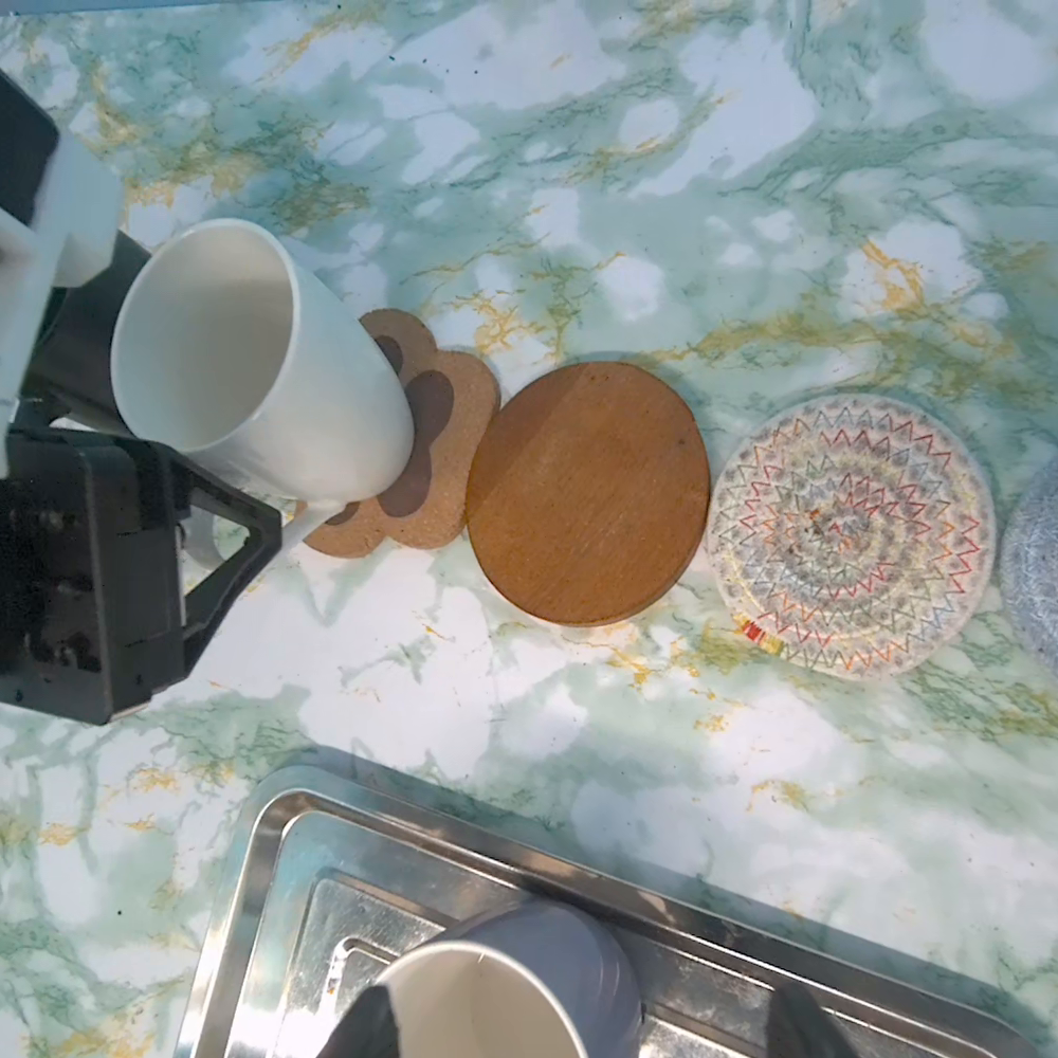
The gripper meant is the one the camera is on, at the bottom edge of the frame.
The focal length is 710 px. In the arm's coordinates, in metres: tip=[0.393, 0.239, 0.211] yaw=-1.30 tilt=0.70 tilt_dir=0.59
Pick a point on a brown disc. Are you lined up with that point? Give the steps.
Brown disc: pixel (589, 482)
Going straight down, the gripper lands at: (693, 858)
Offset right in the image ≈ -0.038 m
Offset up in the image ≈ 0.147 m
Image right, in the arm's axes = (cos(yaw), sin(yaw)) = (cos(-1.30), sin(-1.30)) = (0.267, -0.964)
Image up, in the arm's axes = (-sin(yaw), cos(yaw)) = (0.964, 0.267)
Move = offset right × image right + offset up × image up = -0.038 × (0.267, -0.964) + 0.147 × (0.964, 0.267) = (0.132, 0.076) m
Target = tip + move = (0.393, 0.239) + (0.132, 0.076) = (0.525, 0.315) m
Distance to move = √(0.132² + 0.076²) = 0.152 m
Lined up (within 0.02 m)? 0.152 ≥ 0.02, so no
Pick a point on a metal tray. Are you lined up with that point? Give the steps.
Metal tray: pixel (364, 870)
Going straight down, the gripper lands at: (693, 858)
Offset right in the image ≈ -0.147 m
Offset up in the image ≈ -0.010 m
Image right, in the arm's axes = (cos(yaw), sin(yaw)) = (cos(-1.30), sin(-1.30)) = (0.267, -0.964)
Image up, in the arm's axes = (-sin(yaw), cos(yaw)) = (0.964, 0.267)
Move = offset right × image right + offset up × image up = -0.147 × (0.267, -0.964) + (-0.010) × (0.964, 0.267) = (-0.049, 0.139) m
Target = tip + move = (0.393, 0.239) + (-0.049, 0.139) = (0.344, 0.378) m
Distance to move = √((-0.049)² + 0.139²) = 0.147 m
Lined up (within 0.02 m)? 0.147 ≥ 0.02, so no
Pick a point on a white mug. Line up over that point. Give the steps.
White mug: pixel (265, 416)
Going straight down, the gripper lands at: (693, 858)
Offset right in the image ≈ -0.129 m
Offset up in the image ≈ 0.141 m
Image right, in the arm's axes = (cos(yaw), sin(yaw)) = (cos(-1.30), sin(-1.30)) = (0.267, -0.964)
Image up, in the arm's axes = (-sin(yaw), cos(yaw)) = (0.964, 0.267)
Move = offset right × image right + offset up × image up = -0.129 × (0.267, -0.964) + 0.141 × (0.964, 0.267) = (0.101, 0.162) m
Target = tip + move = (0.393, 0.239) + (0.101, 0.162) = (0.494, 0.401) m
Distance to move = √(0.101² + 0.162²) = 0.191 m
Already lined up (within 0.02 m)? 0.191 ≥ 0.02, so no
